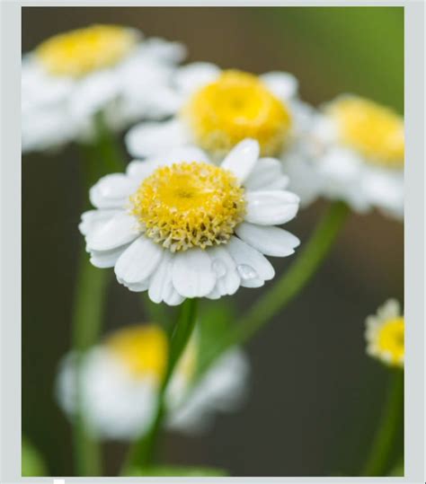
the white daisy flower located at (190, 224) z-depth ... 3.8 in.
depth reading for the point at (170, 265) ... 3.7 in.
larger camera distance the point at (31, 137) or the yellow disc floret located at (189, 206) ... The point at (31, 137).
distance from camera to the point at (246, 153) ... 3.9 in.
